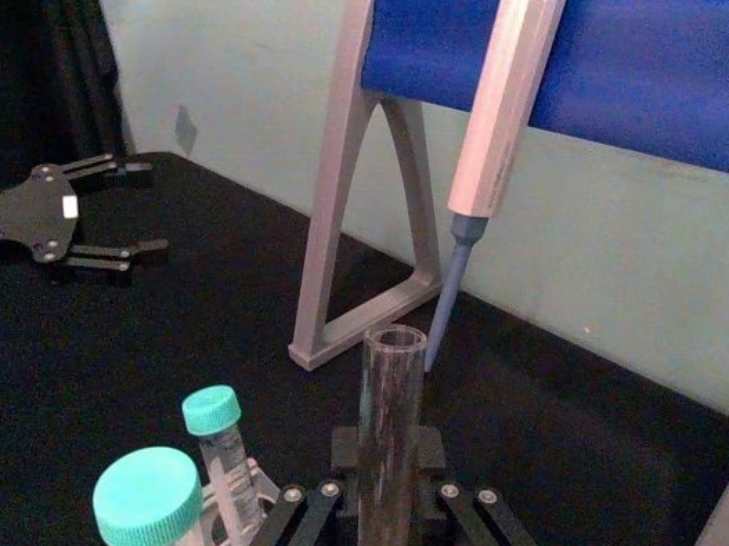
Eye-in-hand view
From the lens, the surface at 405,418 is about 139 millimeters away.
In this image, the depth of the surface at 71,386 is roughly 405 millimeters.
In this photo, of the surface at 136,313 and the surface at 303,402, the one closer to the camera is the surface at 303,402.
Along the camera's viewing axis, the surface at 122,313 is 485 millimeters out.
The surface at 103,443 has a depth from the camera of 359 millimeters.
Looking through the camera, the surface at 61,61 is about 837 millimeters away.
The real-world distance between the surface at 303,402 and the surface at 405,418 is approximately 263 millimeters.
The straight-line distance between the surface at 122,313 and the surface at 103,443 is 154 millimeters.
